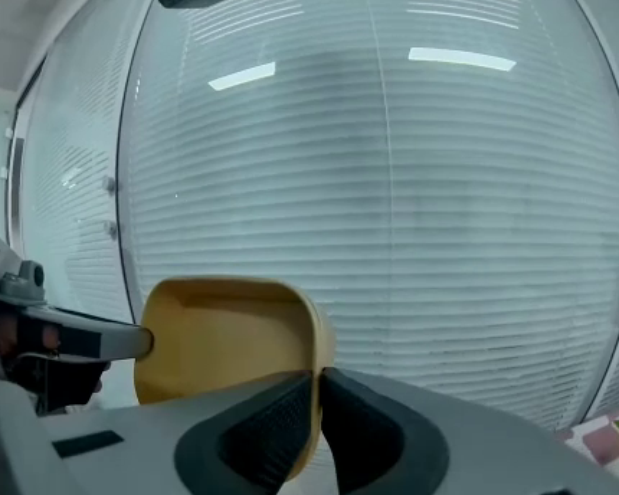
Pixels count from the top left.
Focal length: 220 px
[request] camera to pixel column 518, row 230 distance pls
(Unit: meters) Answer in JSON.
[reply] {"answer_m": 0.362}
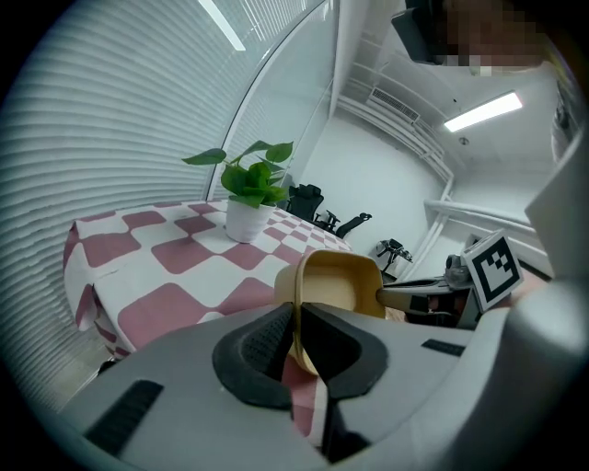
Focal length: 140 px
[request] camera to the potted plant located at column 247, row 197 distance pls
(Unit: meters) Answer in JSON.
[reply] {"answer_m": 0.212}
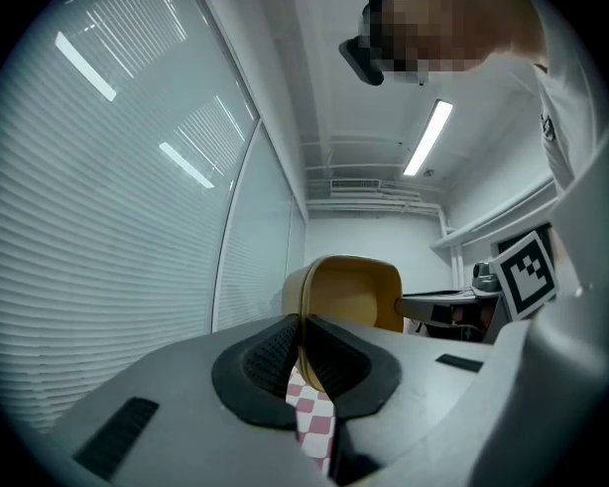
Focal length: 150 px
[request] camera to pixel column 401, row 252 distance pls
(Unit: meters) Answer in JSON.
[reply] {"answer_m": 2.733}
